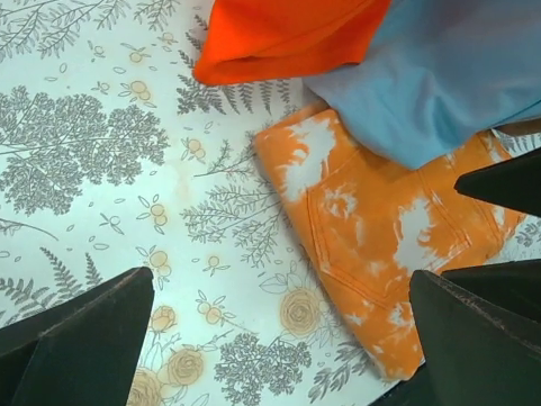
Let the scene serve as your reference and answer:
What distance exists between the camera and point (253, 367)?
0.346 metres

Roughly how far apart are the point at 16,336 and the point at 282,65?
0.341 meters

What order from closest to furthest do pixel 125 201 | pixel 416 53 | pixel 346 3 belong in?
pixel 346 3 → pixel 125 201 → pixel 416 53

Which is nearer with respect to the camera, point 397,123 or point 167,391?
point 167,391

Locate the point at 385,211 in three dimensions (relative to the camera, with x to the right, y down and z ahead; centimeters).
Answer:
(10.5, 0.8, 40.2)

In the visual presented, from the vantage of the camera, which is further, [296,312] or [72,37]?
[296,312]

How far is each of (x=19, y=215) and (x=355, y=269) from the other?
25.4cm

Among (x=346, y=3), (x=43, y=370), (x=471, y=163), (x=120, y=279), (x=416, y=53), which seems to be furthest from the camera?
(x=471, y=163)

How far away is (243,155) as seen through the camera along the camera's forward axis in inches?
14.78

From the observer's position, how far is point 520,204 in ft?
0.948

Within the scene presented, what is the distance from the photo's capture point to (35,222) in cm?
29.7

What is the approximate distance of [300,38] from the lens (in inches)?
13.41

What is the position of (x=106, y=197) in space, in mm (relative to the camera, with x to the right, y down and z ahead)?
(-117, -4, 320)

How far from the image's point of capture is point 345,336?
38.9 centimetres

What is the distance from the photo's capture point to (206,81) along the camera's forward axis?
0.368m

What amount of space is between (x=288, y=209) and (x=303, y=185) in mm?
24

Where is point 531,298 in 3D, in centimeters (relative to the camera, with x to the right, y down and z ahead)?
(12.9, 4.7, 21.0)

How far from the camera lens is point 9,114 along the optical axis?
0.302 metres

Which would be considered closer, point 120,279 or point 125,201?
point 120,279

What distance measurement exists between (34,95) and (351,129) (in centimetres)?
24.2

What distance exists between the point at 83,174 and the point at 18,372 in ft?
0.853

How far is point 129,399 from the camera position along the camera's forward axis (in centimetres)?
30.2

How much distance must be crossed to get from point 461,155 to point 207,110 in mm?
264
